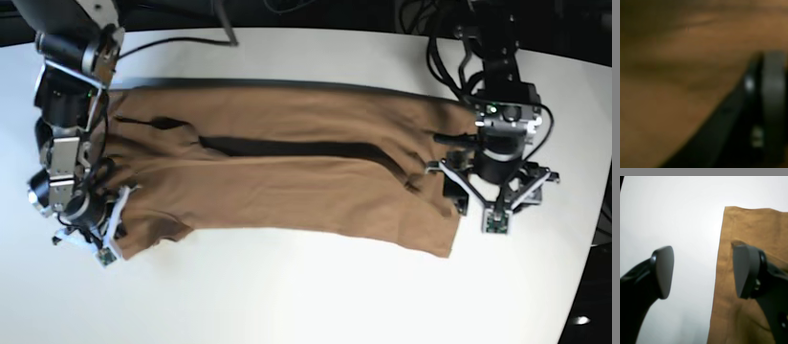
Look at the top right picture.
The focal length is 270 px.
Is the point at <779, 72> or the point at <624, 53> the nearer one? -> That would be the point at <779, 72>.
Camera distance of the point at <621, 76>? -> Approximately 14.3 centimetres.
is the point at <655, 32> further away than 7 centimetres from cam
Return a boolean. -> True
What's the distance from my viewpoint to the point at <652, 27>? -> It's about 14.3 centimetres away.
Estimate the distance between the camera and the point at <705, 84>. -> Roughly 13.9 centimetres from the viewpoint.
